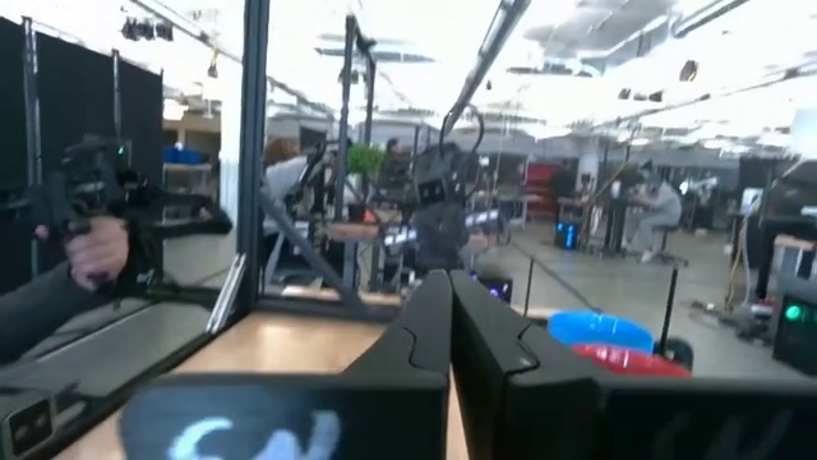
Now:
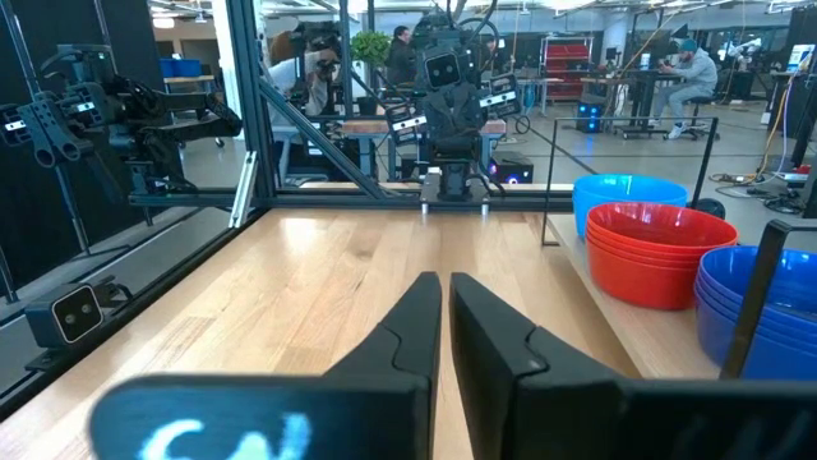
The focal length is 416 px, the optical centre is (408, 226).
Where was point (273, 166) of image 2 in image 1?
[259, 271]
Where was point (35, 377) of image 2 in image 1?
out of view
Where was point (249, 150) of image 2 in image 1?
[239, 253]
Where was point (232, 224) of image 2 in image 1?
[210, 328]
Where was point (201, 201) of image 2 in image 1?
[181, 299]
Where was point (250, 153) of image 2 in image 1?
[239, 258]
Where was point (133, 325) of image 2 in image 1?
[85, 441]
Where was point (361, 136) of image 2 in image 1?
[348, 239]
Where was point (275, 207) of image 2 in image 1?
[254, 312]
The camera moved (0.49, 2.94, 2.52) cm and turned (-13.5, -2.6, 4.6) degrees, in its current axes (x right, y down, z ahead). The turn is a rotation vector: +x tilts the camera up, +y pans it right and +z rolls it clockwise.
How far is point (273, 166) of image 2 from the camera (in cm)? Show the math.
Match in image 1: (259, 271)
Lens distortion: small
Corrected for the turn = (259, 271) rotated by (13.5, 2.6, -4.6) degrees = (280, 184)
Disparity in y = 184 - 166 = 18 px
Pixels from centre = 184 - 226 = -42 px
Depth = (focal length · move down - pixels from centre · move ahead) / disparity = (416 · 2.94 - (-42) · 2.52) / 18 = (1223.04 - (-105.84)) / 18 = 1328.88 / 18 = 73.8 cm
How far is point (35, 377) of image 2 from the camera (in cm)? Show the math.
Match in image 1: out of view, so can't triangulate
Depth ≈ 34.3 cm
